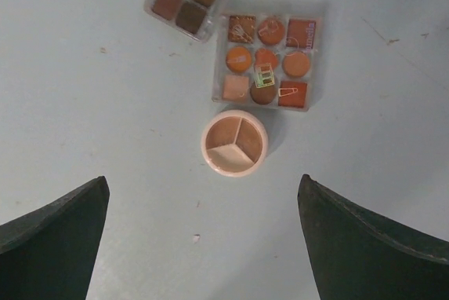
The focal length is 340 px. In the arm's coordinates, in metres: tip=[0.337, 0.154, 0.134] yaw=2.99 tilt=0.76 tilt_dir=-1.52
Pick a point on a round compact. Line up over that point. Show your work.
Round compact: at (235, 140)
Where the gripper would land: (228, 149)
Gap right in the picture ≈ 0.005 m
Gap up in the picture ≈ 0.006 m
Picture right, in the arm's axes = (cos(yaw), sin(yaw)) = (cos(2.99), sin(2.99)) = (-0.989, 0.151)
Picture up, in the arm's axes = (-sin(yaw), cos(yaw)) = (-0.151, -0.989)
Move = gap right * picture right + gap up * picture up = 0.005 * (-0.989, 0.151) + 0.006 * (-0.151, -0.989) = (-0.006, -0.005) m
New position = tip + move = (0.337, 0.154) + (-0.006, -0.005) = (0.331, 0.149) m
Length of the move = sqrt((-0.006)^2 + (-0.005)^2) = 0.008 m
Lined up to begin with (within 0.02 m)? 0.008 < 0.02, so yes
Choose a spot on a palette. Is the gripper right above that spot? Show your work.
Palette: at (267, 42)
Where the gripper would land: (228, 149)
Gap right in the picture ≈ 0.027 m
Gap up in the picture ≈ 0.077 m
Picture right, in the arm's axes = (cos(yaw), sin(yaw)) = (cos(2.99), sin(2.99)) = (-0.989, 0.151)
Picture up, in the arm's axes = (-sin(yaw), cos(yaw)) = (-0.151, -0.989)
Move = gap right * picture right + gap up * picture up = 0.027 * (-0.989, 0.151) + 0.077 * (-0.151, -0.989) = (-0.038, -0.072) m
New position = tip + move = (0.337, 0.154) + (-0.038, -0.072) = (0.299, 0.082) m
Length of the move = sqrt((-0.038)^2 + (-0.072)^2) = 0.081 m
Lined up (within 0.02 m)? 0.081 >= 0.02, so no
